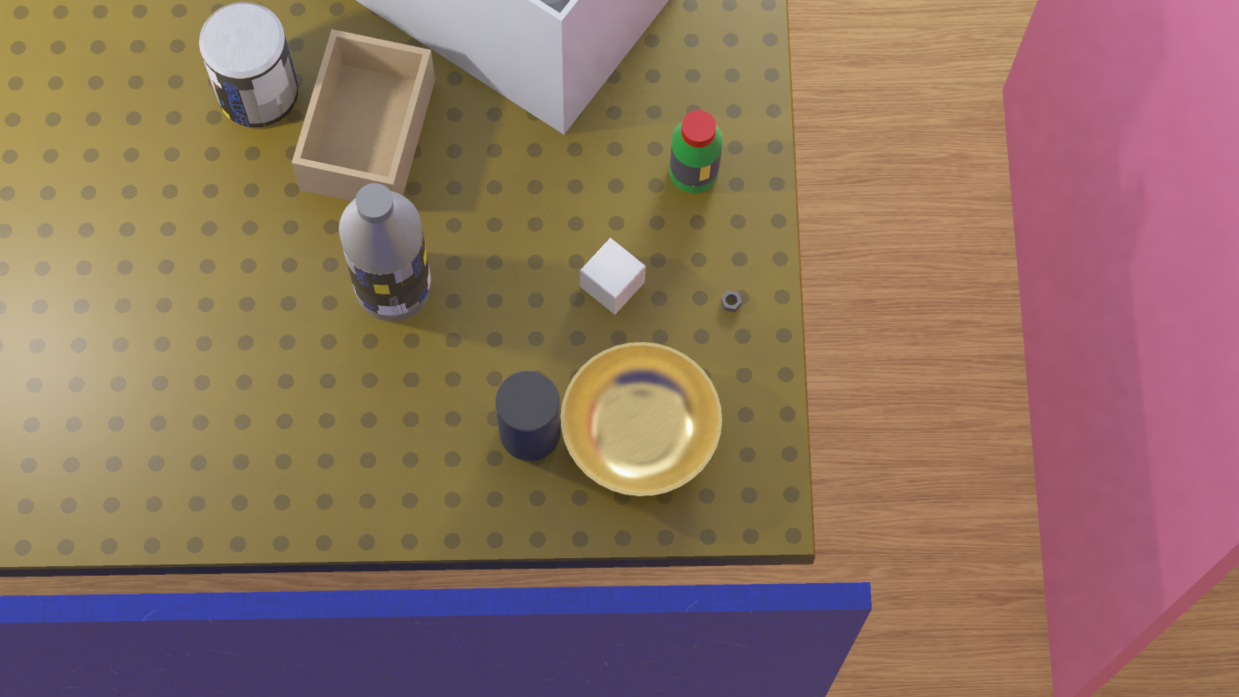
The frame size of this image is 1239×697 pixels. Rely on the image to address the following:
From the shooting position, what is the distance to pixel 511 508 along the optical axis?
1.94m

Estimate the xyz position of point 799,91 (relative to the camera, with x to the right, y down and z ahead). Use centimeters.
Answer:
(22.8, -32.6, 286.7)

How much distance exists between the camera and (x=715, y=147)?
197.4 cm

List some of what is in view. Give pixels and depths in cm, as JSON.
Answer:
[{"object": "cylinder", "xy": [528, 415], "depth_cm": 187.5}, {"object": "bottle", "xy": [696, 152], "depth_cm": 196.9}]

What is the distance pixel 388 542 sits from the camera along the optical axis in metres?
1.93

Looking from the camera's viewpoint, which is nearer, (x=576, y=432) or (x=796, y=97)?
(x=576, y=432)

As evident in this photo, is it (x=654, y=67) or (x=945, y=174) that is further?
(x=945, y=174)

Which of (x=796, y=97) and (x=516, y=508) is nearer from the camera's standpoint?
(x=516, y=508)

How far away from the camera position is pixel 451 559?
1.92 m

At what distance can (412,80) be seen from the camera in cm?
206.9

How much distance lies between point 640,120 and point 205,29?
39.7cm

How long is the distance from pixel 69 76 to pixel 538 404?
56.1cm

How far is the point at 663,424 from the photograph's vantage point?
1962mm

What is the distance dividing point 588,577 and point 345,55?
0.83 meters

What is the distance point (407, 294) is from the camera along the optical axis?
1.95 metres

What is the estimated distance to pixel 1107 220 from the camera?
2316 millimetres

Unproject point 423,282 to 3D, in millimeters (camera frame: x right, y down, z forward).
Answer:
(-170, -57, 1956)

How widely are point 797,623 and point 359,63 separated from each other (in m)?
0.70
